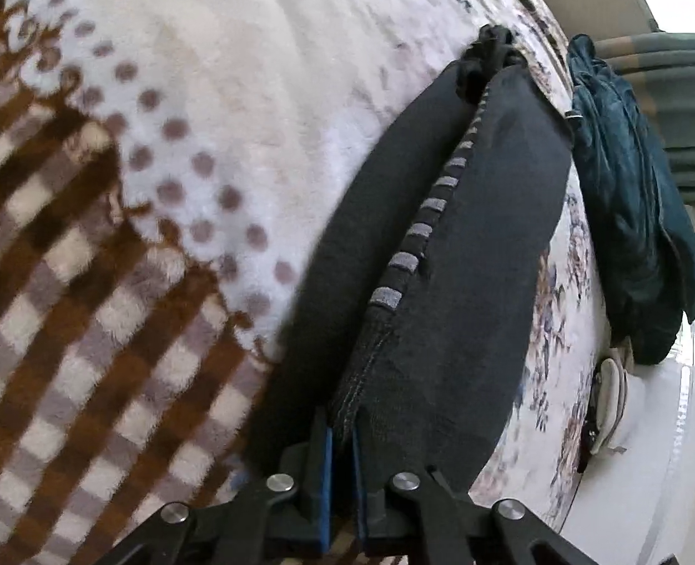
The depth of the fleece blanket at 58,282 is 9.2 cm.
The depth of point 549,204 is 36.3 cm.
The depth of point 248,263 is 14.5 cm.
